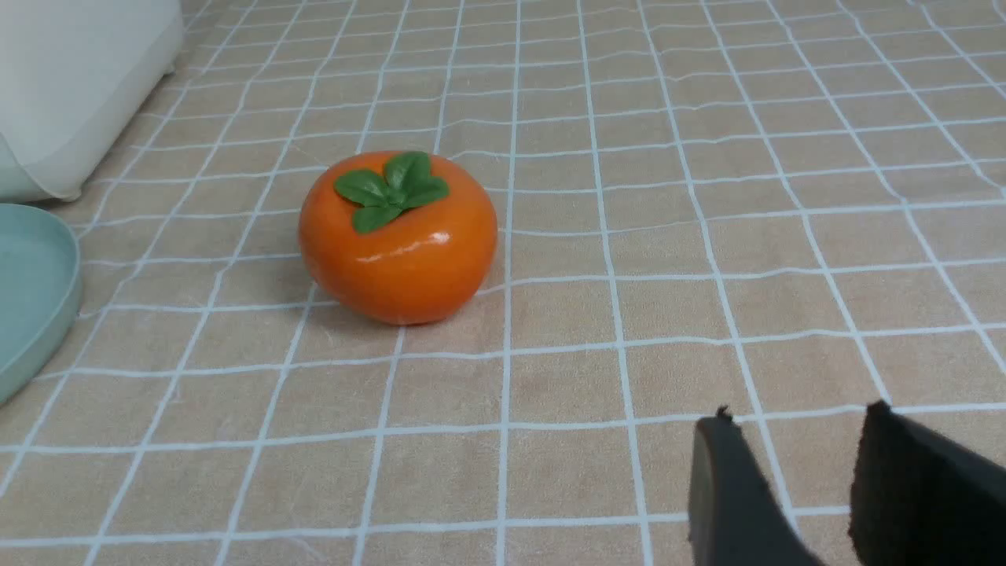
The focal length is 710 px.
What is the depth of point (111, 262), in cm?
39.1
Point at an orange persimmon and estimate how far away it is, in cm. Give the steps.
Pixel: (398, 236)
Opposite edges: (300, 238), (497, 238)
Size in the image = 497 - 300 = 197 px
Physical size: about 8.4 cm
Depth = focal length * physical size / size in the image = 710 * 8.4 / 197 = 30.3 cm
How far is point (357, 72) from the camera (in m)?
0.542
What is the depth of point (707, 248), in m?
0.346
